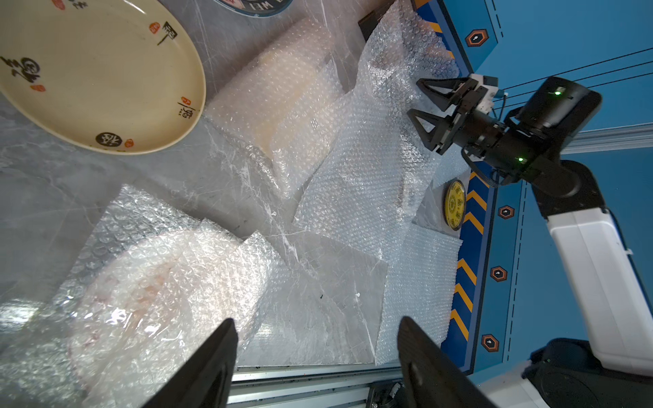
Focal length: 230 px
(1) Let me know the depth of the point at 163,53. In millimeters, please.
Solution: Approximately 240mm.
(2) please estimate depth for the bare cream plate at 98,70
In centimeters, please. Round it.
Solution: Approximately 21cm.
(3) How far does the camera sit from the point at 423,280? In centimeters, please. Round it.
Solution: Approximately 61cm.
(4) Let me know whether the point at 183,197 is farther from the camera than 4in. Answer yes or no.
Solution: Yes.
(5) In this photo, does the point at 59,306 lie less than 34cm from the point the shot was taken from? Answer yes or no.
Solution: Yes.
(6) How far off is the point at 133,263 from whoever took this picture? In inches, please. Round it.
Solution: Approximately 9in.
